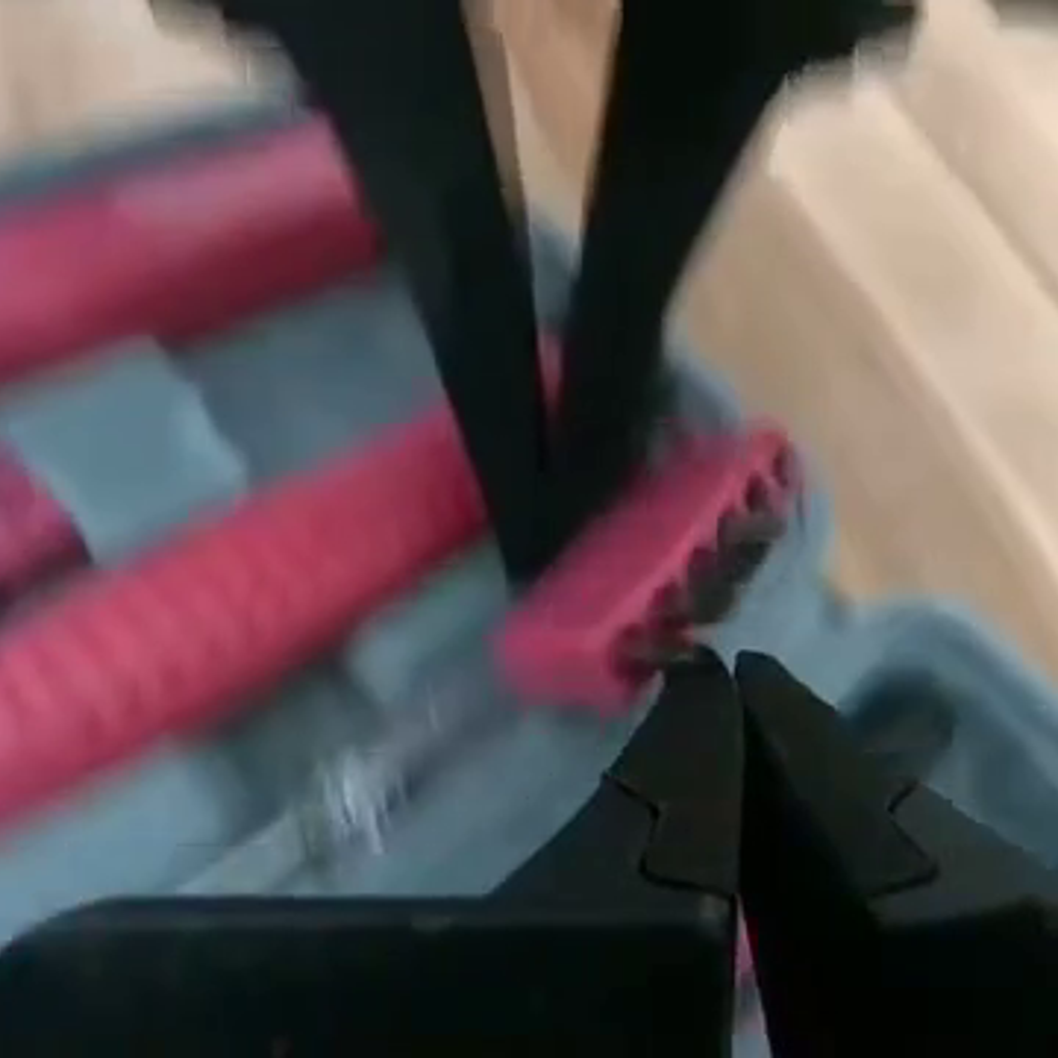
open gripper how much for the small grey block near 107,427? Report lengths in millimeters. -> 23 millimeters.
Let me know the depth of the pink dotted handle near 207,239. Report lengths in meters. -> 0.142 meters.
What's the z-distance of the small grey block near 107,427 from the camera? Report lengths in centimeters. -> 12.8 centimeters.
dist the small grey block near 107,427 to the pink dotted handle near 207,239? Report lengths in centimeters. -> 3.4 centimeters.
